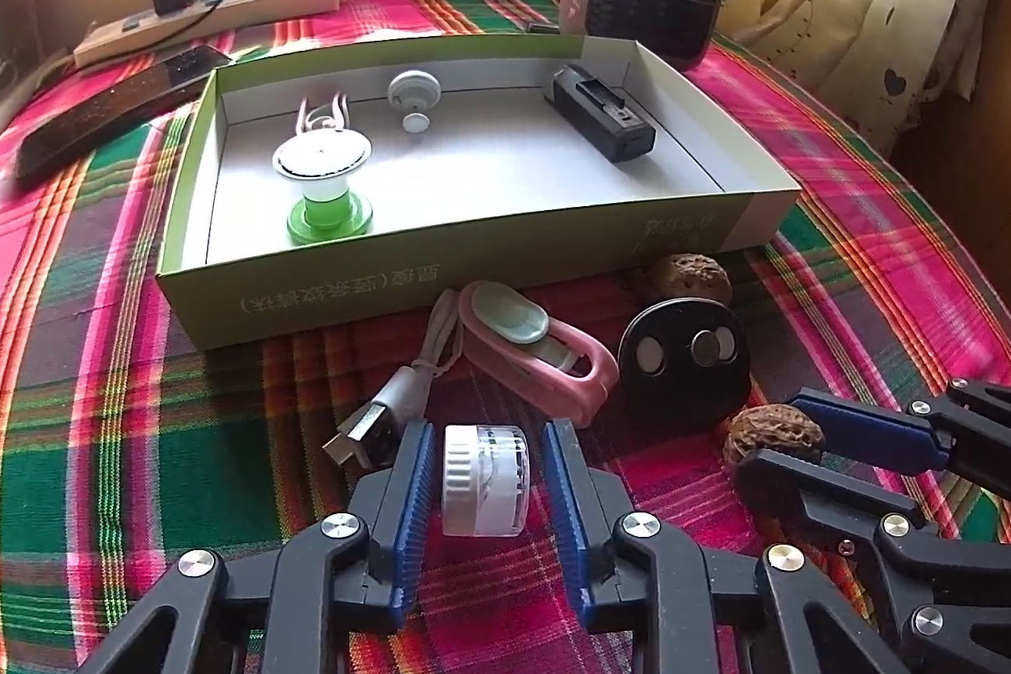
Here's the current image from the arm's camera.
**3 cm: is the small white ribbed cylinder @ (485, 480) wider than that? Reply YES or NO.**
NO.

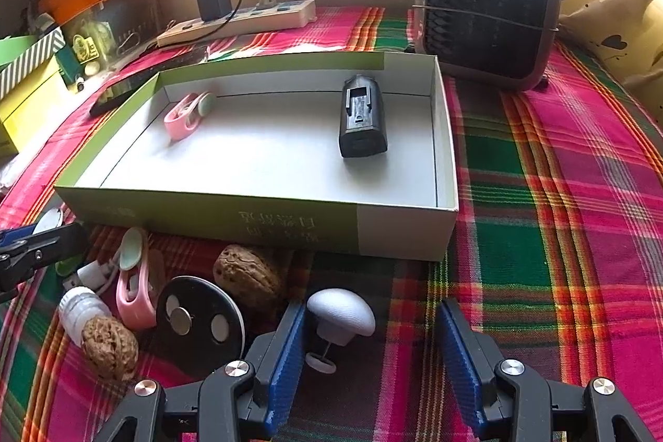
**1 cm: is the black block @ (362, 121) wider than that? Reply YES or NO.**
YES.

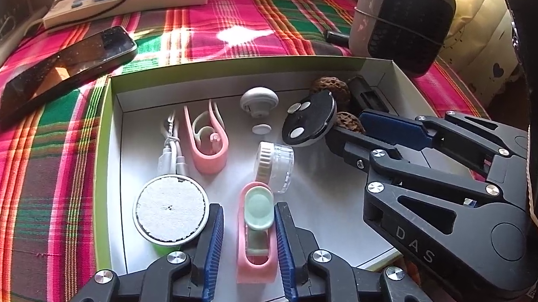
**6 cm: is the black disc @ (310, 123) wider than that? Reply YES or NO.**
NO.

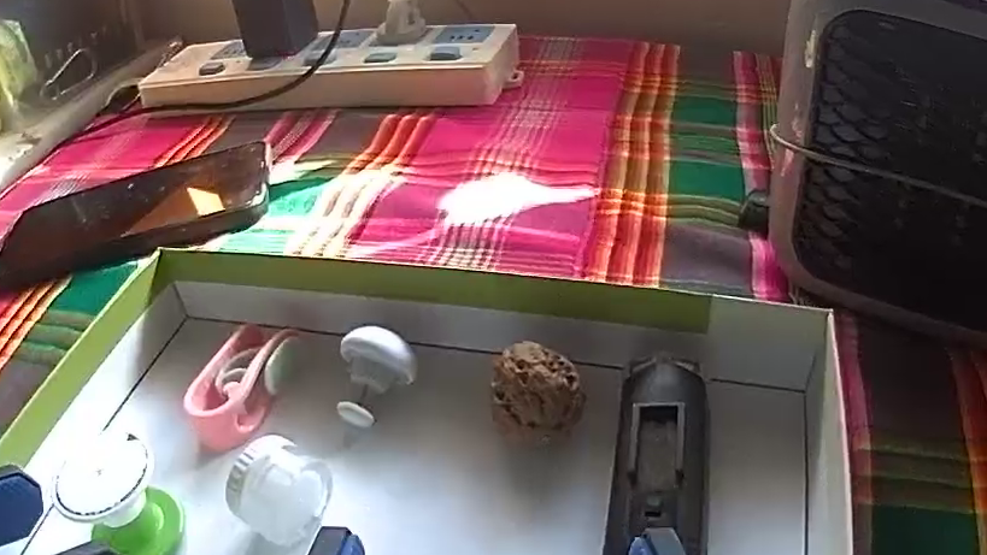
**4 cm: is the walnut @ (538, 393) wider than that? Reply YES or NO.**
NO.

